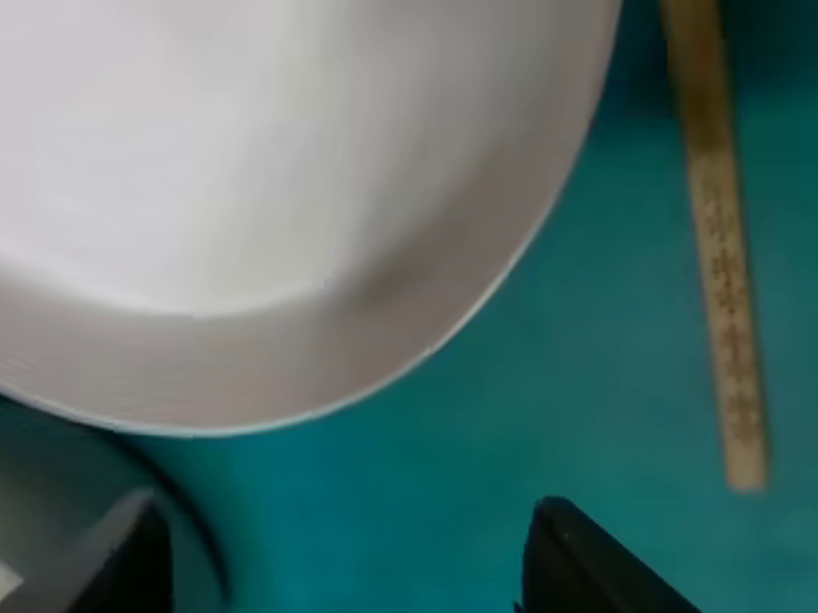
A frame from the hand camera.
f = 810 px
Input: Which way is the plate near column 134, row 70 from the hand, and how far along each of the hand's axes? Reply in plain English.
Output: 3.9 centimetres to the left, 3.8 centimetres up and 7.8 centimetres forward to reach the plate.
